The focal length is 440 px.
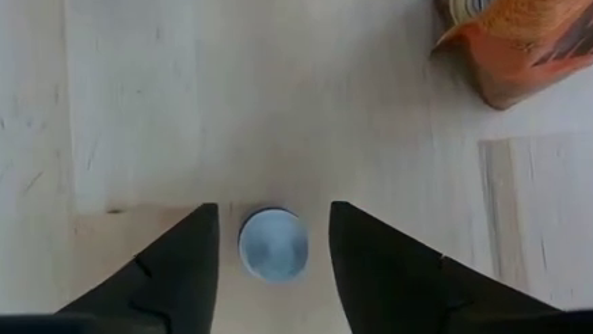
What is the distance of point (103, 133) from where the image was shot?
0.442ft

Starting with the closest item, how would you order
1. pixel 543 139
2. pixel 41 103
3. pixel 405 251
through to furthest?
1. pixel 405 251
2. pixel 41 103
3. pixel 543 139

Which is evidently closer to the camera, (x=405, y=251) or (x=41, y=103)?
(x=405, y=251)

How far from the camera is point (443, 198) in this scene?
148 mm

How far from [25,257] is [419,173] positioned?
128mm

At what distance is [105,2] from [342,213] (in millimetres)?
103

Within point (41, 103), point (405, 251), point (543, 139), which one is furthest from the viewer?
point (543, 139)

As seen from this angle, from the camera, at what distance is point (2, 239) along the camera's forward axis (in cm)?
12.9

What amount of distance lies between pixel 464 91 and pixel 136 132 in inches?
4.20

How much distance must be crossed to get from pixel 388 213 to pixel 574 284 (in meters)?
0.063

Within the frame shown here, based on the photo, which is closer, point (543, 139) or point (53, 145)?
point (53, 145)

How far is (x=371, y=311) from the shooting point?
0.086 metres

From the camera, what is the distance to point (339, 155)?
144mm

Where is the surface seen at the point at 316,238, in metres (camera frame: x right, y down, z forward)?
(0.006, 0.022, 0.142)

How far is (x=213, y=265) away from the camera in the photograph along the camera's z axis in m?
0.096

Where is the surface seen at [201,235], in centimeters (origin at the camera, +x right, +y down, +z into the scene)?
(-1.9, 1.3, 8.5)

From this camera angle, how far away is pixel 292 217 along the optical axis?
12.2 centimetres

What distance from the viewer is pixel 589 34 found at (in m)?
0.106

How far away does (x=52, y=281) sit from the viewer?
131 millimetres

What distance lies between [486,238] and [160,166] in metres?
0.106

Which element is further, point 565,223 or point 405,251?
point 565,223

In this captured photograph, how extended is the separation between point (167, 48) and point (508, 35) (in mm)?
96

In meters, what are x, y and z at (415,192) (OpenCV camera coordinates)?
(0.037, 0.008, 0.147)
